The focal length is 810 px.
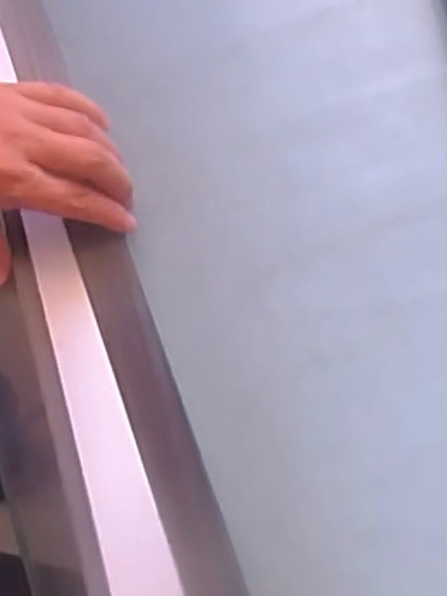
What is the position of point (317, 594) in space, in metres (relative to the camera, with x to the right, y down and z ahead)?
(0.054, 0.169, 0.465)

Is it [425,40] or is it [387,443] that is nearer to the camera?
[387,443]

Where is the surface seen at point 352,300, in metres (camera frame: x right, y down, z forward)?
(0.077, 0.001, 0.480)

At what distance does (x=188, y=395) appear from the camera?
47.4cm

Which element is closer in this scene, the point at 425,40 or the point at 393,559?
the point at 393,559

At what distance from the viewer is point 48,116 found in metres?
0.442

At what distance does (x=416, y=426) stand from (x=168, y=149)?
221mm

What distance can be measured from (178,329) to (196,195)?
8.2 cm

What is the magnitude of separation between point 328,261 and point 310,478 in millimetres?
128

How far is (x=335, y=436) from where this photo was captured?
0.472 metres

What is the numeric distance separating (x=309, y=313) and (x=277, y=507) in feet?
0.373

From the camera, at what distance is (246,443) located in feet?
1.549

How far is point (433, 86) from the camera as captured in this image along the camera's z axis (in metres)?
0.513

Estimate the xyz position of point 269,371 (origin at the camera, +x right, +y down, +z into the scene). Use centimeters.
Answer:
(2.7, 4.3, 47.4)

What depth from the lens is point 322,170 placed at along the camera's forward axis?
19.74 inches

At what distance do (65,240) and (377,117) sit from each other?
20.8 cm

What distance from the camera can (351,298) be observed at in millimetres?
480

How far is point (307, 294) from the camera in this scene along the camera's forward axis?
0.481 m

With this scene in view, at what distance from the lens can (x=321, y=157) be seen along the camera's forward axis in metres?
0.502

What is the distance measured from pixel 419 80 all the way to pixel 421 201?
8.1 centimetres
